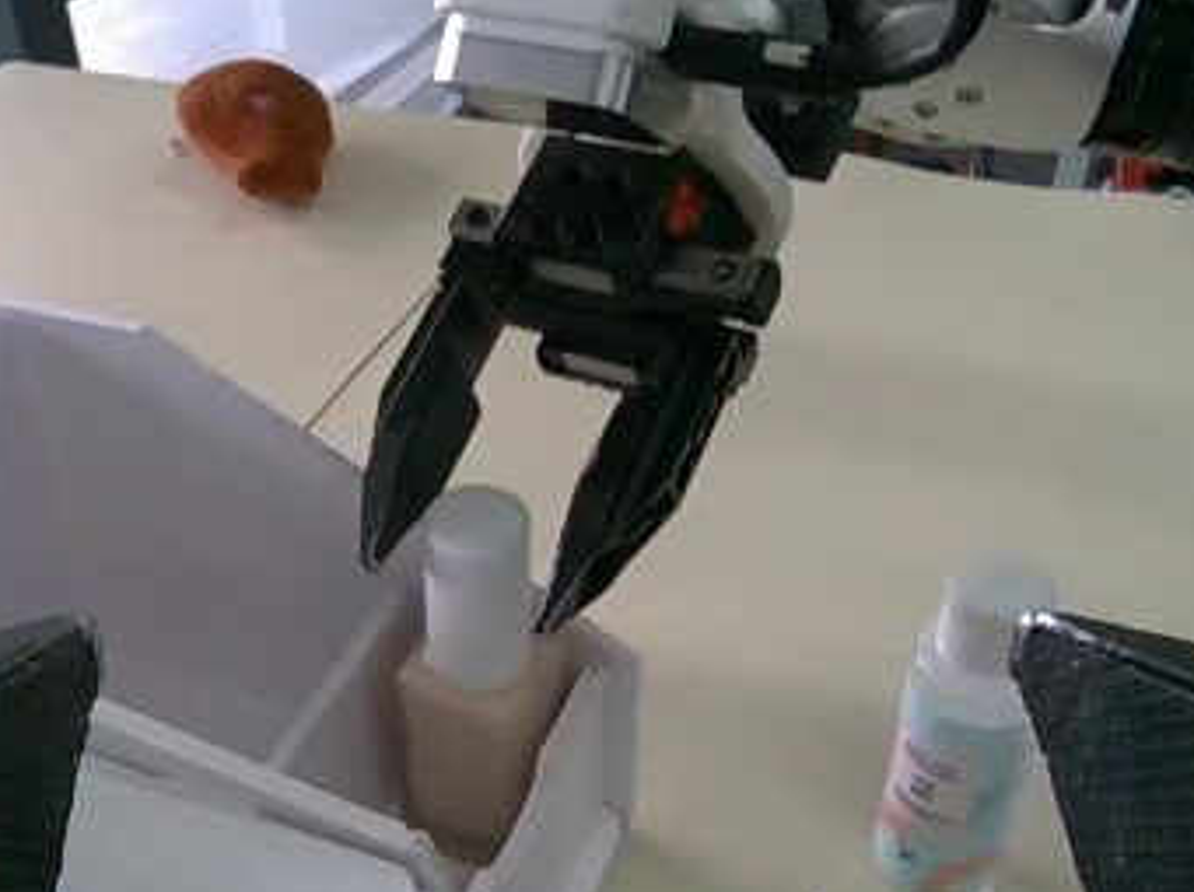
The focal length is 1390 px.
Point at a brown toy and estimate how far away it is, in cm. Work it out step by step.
Pixel: (260, 120)
Edges: (208, 70), (320, 181)
Span in the image = sqrt((320 - 208)^2 + (181 - 70)^2) = 158 px
Real span: about 8.3 cm
Depth = focal length * real span / span in the image = 1390 * 8.3 / 158 = 73.0 cm
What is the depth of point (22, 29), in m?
1.08
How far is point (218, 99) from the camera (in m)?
0.71
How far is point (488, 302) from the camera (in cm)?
31.4
